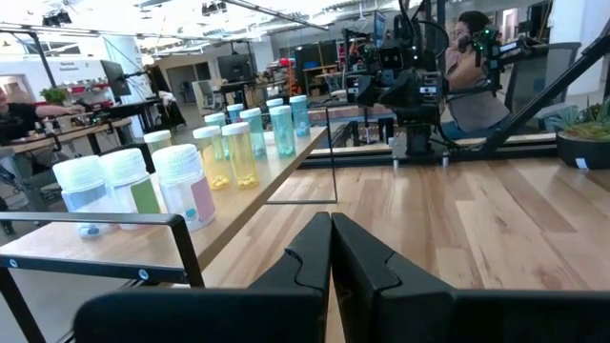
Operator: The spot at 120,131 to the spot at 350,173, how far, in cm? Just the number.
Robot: 389.6
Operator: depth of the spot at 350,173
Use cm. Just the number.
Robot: 72.0
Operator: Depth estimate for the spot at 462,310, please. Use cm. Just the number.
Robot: 3.5
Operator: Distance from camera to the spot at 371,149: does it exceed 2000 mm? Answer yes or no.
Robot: no
